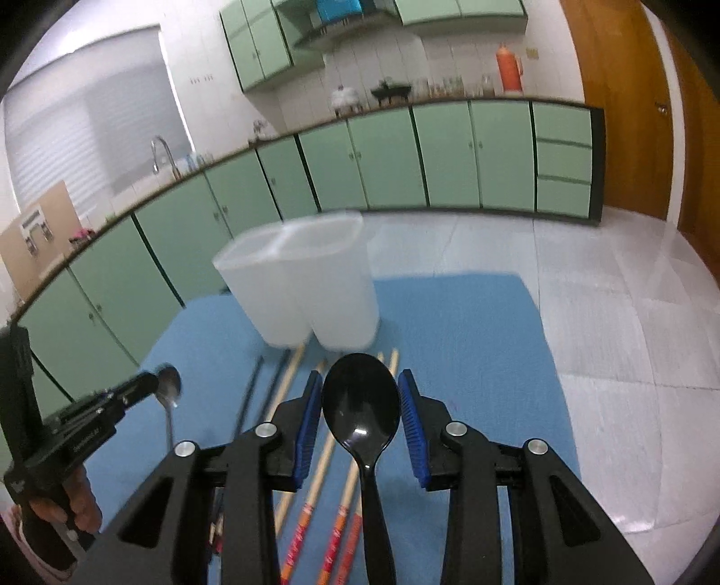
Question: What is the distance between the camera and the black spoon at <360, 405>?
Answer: approximately 0.11 meters

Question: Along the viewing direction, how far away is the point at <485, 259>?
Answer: approximately 1.23 meters

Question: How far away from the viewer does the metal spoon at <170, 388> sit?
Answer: approximately 0.19 meters

